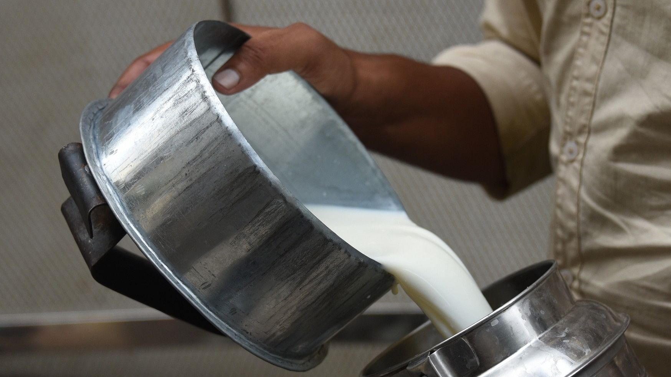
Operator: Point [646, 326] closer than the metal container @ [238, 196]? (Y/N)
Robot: N.
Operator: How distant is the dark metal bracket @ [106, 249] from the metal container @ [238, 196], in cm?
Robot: Best guess: 10.3 centimeters.
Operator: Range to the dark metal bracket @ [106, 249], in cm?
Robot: Estimated at 66.2 centimeters.
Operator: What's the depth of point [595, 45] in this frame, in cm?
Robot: It's roughly 88.8 centimeters from the lens.
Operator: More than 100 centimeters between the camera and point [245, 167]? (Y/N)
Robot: N.
